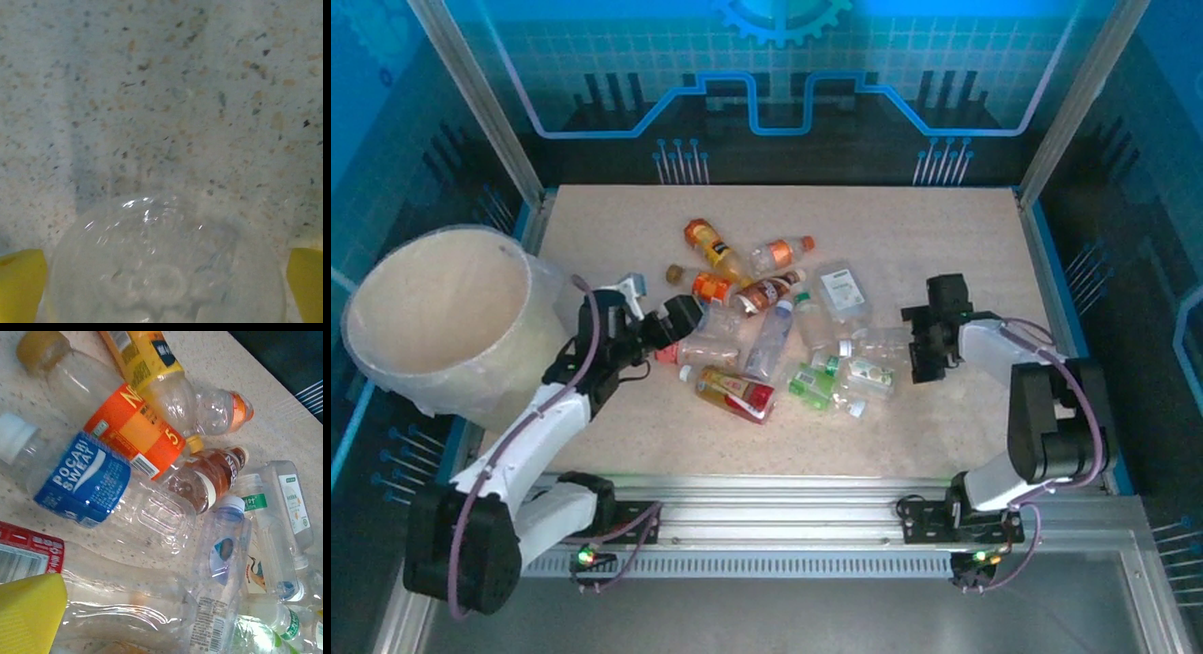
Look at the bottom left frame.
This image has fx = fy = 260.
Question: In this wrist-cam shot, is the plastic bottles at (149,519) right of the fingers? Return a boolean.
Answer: false

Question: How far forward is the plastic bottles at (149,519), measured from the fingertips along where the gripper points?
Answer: about 10.4 centimetres

